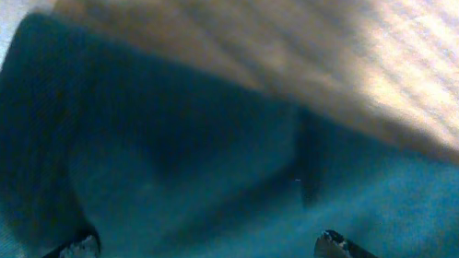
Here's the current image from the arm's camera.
1. how far till the fingertips are even with the cloth at (133,148)
2.7 centimetres.
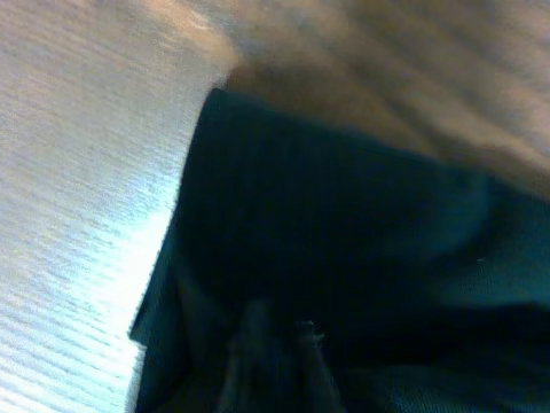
2. how far till the fingertips are even with the black cloth at (466,290)
4.4 centimetres.
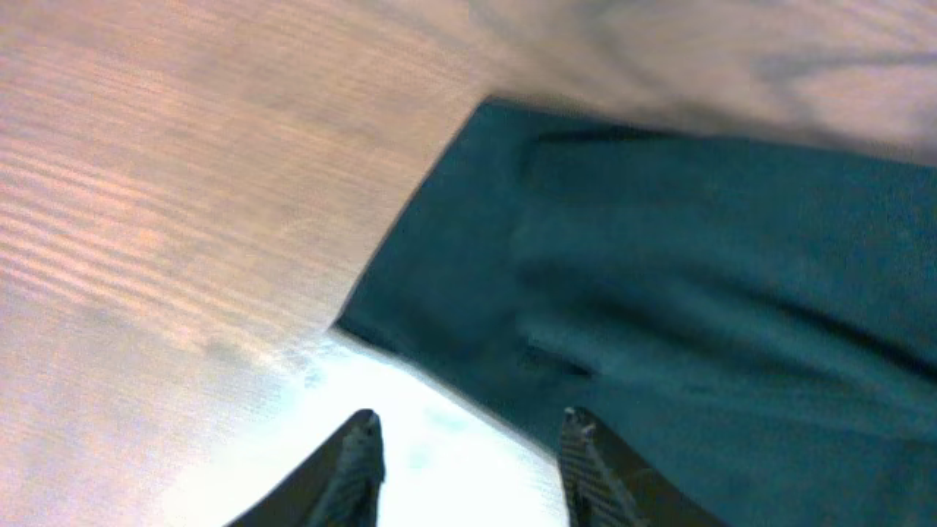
3. how far till the fingertips are even with the black cloth at (675,283)
16.7 centimetres.
